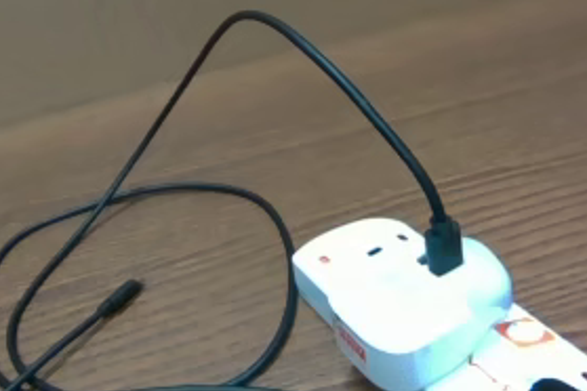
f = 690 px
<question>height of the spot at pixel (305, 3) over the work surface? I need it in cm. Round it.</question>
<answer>4</answer>
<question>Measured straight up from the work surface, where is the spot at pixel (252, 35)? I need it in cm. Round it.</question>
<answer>2</answer>
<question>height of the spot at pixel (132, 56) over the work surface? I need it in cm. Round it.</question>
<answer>3</answer>
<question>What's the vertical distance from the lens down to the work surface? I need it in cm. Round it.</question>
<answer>25</answer>
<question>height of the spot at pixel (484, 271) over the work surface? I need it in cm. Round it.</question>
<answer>6</answer>
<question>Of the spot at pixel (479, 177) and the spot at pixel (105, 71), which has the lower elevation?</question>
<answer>spot at pixel (479, 177)</answer>
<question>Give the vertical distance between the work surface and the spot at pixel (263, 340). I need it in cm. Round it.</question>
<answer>0</answer>
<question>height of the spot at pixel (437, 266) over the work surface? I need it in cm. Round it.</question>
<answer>6</answer>
